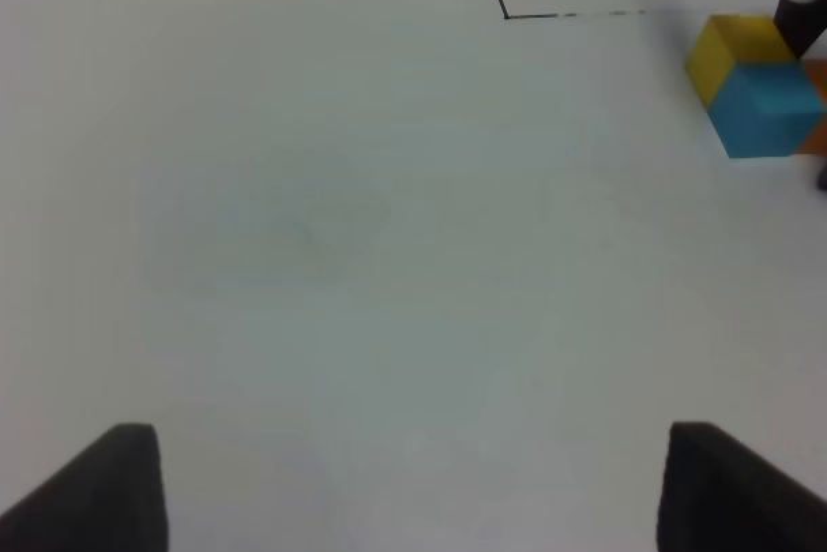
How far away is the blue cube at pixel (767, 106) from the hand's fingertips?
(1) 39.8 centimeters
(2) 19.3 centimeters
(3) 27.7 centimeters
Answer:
(1) 39.8 centimeters
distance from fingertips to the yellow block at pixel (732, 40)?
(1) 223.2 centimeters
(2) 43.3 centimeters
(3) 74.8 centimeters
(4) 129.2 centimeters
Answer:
(2) 43.3 centimeters
